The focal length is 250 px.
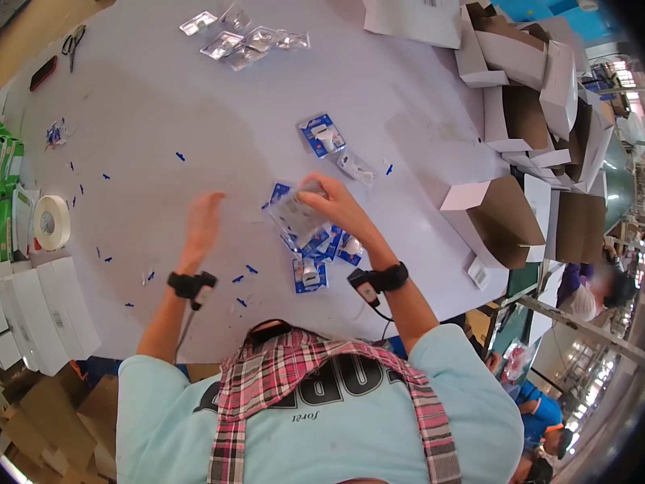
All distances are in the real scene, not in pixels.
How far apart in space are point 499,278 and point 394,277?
24.92 inches

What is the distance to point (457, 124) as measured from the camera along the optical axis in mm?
601

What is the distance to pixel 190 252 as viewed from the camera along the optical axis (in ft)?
1.208

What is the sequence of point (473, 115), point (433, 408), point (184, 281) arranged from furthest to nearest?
1. point (473, 115)
2. point (184, 281)
3. point (433, 408)

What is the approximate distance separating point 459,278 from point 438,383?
55.9 cm

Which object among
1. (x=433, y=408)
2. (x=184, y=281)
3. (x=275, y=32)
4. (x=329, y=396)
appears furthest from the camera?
(x=275, y=32)

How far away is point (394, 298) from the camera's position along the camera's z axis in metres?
0.392

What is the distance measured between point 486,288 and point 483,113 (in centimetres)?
57.9

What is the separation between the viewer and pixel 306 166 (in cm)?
52.6

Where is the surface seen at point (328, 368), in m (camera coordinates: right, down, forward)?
(0.010, 0.144, 0.256)

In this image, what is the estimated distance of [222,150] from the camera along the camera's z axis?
492mm

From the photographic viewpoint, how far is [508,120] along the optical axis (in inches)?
19.80

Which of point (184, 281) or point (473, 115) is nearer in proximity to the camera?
point (184, 281)

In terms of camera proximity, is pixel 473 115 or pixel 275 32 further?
pixel 473 115

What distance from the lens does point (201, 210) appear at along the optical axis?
0.393 meters

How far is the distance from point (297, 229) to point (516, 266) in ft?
2.085

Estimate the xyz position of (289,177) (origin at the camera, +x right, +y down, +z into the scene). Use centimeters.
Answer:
(-7.2, -14.1, 52.9)

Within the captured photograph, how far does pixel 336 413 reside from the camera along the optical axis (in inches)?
7.92

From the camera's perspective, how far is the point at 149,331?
0.295 m

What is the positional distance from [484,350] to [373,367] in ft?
3.201

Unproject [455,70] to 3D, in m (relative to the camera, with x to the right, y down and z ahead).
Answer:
(0.441, -0.532, 0.567)

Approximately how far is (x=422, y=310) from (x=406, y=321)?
0.105 ft

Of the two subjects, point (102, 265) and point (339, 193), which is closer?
point (339, 193)
